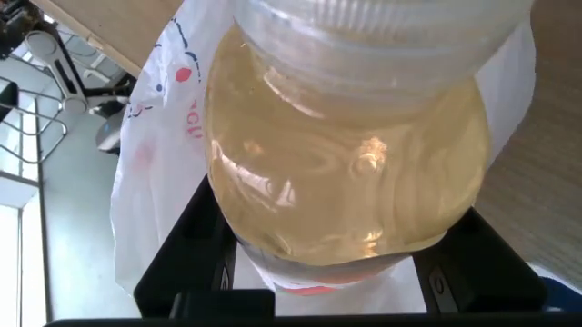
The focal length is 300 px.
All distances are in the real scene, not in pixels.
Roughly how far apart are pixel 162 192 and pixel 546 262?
0.273 metres

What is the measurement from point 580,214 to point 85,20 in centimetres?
64.1

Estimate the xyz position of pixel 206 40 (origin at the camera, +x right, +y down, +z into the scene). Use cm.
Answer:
(-5.5, -8.2, 19.9)

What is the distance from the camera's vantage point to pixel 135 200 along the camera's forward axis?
9.17 inches

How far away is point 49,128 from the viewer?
2.644m

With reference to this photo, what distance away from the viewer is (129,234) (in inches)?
9.05

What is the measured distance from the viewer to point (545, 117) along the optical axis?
221 mm

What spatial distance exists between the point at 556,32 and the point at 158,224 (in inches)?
14.50

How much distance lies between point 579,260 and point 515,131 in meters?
0.096

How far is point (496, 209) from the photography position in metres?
0.207

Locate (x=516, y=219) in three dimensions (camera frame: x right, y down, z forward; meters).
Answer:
(0.153, 0.039, 0.199)

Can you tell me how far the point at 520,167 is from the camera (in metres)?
0.212

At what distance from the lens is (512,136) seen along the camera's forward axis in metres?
0.225

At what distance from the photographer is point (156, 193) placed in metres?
0.242

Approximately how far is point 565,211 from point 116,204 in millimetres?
311

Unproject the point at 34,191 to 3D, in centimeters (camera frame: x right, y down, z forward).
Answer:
(-197.9, 22.4, 228.1)

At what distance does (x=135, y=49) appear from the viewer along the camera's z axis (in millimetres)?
532

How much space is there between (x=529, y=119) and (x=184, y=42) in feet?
0.854
